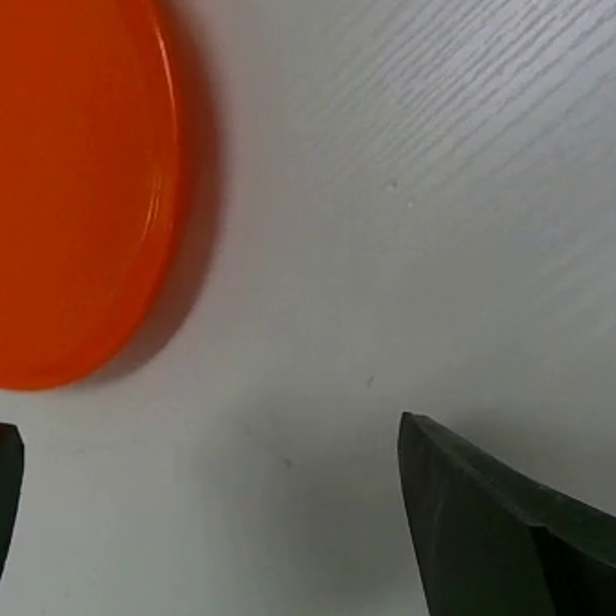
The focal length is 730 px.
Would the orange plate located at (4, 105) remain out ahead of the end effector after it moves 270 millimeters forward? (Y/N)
N.
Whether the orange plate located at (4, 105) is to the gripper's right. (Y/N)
N.
